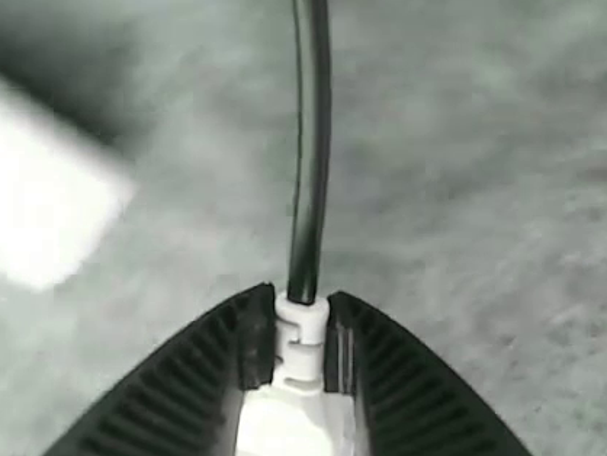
I'd like the distance from the camera to the spot at pixel (439, 202). Use millimetres. Reply in plain English. Answer: The depth at the spot at pixel (439, 202) is 134 mm.
Could you estimate how much farther the spot at pixel (32, 346) is from the camera than the white plug at pixel (292, 430) in millimetres? Reply in plain English. Answer: The range offset of the spot at pixel (32, 346) beyond the white plug at pixel (292, 430) is 31 mm.
If you measured from the camera, would the spot at pixel (585, 394) or the spot at pixel (260, 183) be closer? Reply in plain English. Answer: Of the spot at pixel (585, 394) and the spot at pixel (260, 183), the one in front from the camera's view is the spot at pixel (260, 183).
